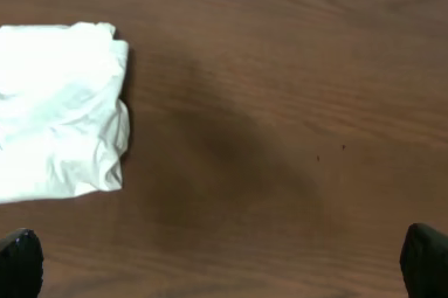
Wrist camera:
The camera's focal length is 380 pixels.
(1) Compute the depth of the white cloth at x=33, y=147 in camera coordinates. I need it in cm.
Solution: 35.1
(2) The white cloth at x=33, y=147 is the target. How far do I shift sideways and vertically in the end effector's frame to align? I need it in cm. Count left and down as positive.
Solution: [16.8, 11.2]
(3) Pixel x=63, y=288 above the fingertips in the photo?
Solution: no
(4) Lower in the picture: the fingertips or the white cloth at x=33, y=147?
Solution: the fingertips
